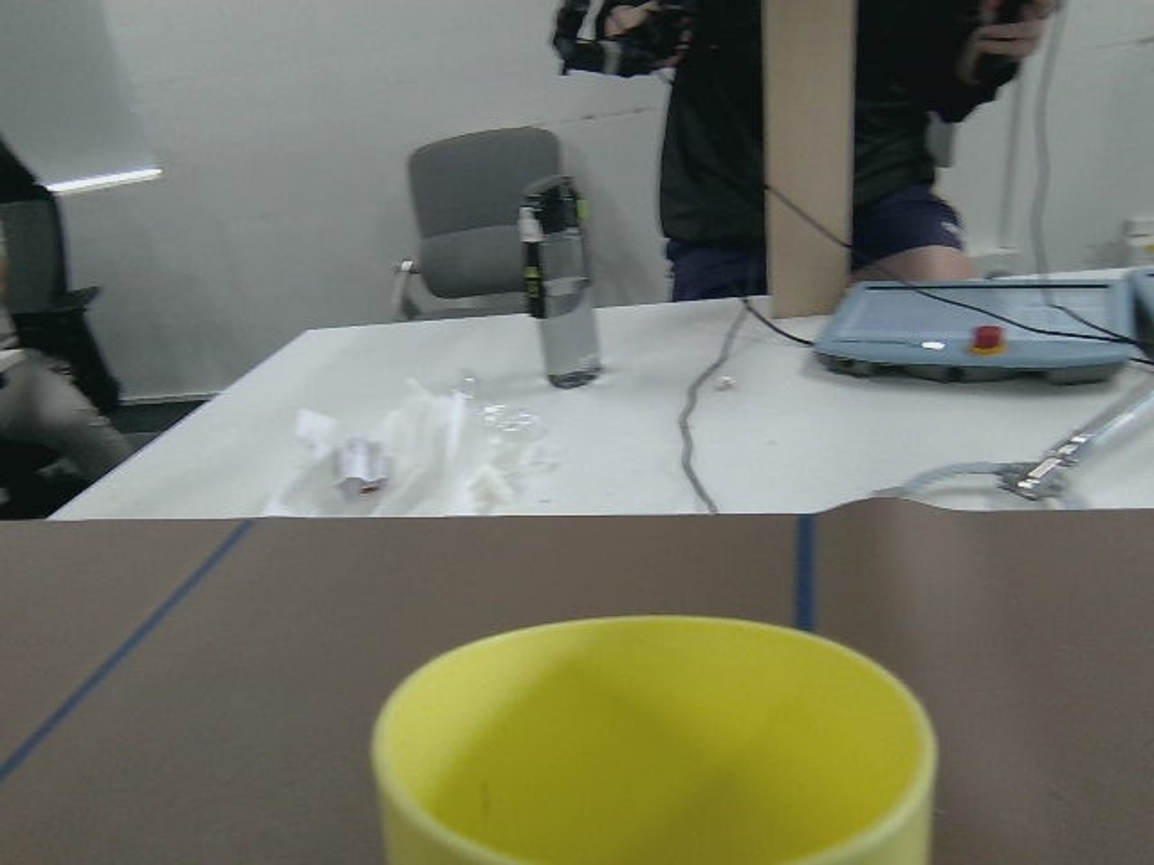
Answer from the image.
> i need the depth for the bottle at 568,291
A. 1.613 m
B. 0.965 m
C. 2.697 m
B.
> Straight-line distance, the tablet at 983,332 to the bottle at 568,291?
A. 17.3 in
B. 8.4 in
A.
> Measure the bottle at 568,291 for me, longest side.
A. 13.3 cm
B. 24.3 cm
B.
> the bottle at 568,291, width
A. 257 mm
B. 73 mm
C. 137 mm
B.
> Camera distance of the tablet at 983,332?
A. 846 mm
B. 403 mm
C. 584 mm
A.
